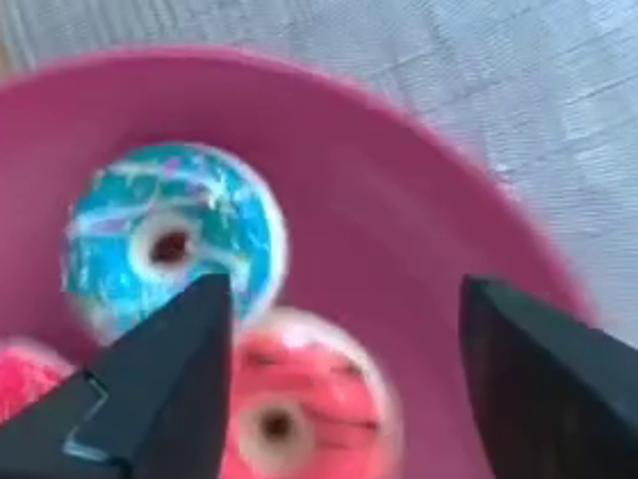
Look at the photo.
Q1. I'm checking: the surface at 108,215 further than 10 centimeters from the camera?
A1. yes

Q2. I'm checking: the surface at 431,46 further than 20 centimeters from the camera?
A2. no

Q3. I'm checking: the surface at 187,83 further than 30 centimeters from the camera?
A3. no

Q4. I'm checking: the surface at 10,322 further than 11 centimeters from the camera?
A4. yes

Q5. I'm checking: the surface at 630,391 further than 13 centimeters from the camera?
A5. no

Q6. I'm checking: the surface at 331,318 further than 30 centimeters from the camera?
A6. no

